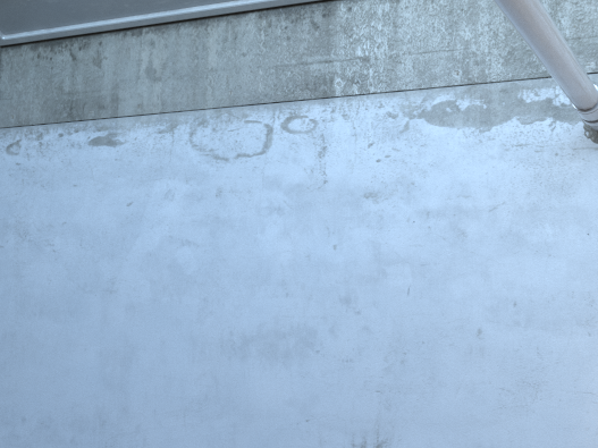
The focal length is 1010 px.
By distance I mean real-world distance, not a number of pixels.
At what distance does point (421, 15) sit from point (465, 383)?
5.30 feet

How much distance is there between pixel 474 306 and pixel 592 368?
20.1 inches

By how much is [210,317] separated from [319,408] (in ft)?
2.24

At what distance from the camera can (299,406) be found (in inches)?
180

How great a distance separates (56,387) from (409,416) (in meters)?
1.85

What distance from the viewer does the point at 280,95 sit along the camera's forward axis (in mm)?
4769

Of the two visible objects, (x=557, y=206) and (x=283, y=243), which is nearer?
(x=557, y=206)

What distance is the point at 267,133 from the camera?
478 cm

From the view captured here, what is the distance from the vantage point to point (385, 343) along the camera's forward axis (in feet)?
14.6

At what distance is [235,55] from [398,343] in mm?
1594

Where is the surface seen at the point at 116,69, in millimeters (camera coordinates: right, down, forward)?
(-952, -805, 5161)

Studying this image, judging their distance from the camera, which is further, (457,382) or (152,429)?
(152,429)

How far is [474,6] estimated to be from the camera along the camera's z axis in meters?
4.44

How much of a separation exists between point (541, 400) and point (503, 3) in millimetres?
2088

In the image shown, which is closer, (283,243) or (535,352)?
(535,352)

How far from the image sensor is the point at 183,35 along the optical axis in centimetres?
502

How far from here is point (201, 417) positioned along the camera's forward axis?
4.76 meters

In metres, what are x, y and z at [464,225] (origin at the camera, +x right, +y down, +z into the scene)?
(0.70, 0.00, 4.37)

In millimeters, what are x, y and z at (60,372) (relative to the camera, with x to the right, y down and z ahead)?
(-1216, 760, 5099)

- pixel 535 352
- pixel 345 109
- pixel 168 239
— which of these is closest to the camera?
pixel 535 352

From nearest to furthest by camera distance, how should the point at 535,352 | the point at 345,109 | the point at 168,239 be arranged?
the point at 535,352 < the point at 345,109 < the point at 168,239

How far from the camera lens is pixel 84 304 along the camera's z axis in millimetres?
5087

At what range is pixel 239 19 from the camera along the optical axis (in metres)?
4.90
